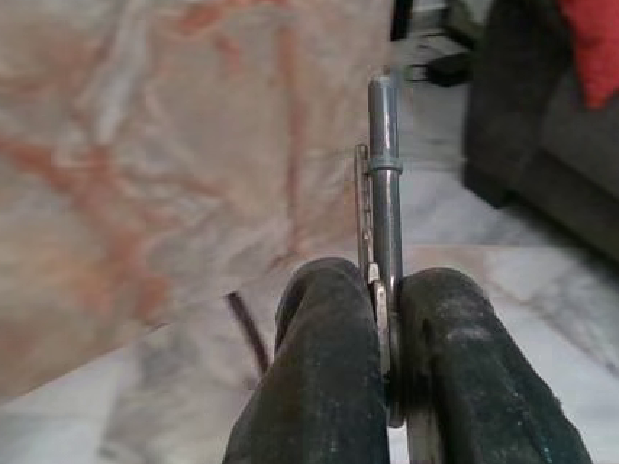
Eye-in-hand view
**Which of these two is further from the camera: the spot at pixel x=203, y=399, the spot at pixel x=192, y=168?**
spot at pixel x=203, y=399

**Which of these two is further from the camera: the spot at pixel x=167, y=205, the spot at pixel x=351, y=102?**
spot at pixel x=351, y=102

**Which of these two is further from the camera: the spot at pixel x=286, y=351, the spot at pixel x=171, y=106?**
spot at pixel x=171, y=106

